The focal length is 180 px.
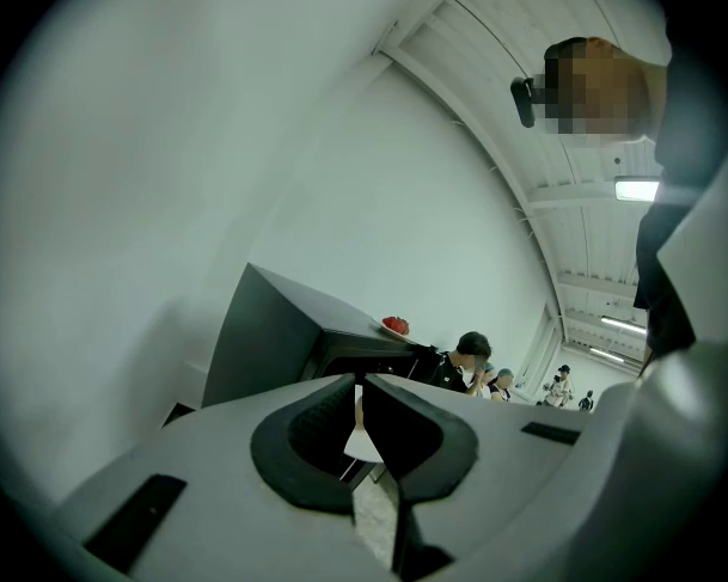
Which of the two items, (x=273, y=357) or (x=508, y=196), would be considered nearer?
(x=273, y=357)

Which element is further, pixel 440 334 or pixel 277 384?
pixel 440 334

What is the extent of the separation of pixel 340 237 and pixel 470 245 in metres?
1.076

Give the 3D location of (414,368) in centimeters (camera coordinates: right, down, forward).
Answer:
(13.9, 21.5, 46.9)

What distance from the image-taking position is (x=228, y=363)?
0.314 meters

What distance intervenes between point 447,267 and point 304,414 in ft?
4.505

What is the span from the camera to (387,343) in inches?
11.70

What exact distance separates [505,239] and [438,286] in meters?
1.053

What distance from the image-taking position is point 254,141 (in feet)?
2.036

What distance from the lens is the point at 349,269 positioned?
0.963 meters

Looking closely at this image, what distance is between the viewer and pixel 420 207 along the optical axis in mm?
1073

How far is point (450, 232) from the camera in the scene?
1212 mm

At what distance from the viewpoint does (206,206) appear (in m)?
0.605

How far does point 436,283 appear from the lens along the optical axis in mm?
1242

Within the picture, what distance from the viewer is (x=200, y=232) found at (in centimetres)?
61.6

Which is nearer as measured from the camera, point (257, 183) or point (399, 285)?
point (257, 183)

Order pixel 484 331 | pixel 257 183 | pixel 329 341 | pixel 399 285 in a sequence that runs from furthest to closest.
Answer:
pixel 484 331
pixel 399 285
pixel 257 183
pixel 329 341

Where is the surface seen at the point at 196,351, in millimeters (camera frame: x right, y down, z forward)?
(-838, 315, 686)

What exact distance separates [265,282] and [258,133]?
0.876 m

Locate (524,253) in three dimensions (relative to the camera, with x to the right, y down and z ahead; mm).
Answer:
(1931, -433, 1746)

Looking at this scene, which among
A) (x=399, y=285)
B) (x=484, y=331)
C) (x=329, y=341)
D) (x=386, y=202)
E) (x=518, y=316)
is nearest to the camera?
(x=329, y=341)

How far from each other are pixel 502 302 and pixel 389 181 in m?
1.726

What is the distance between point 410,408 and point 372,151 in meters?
1.180
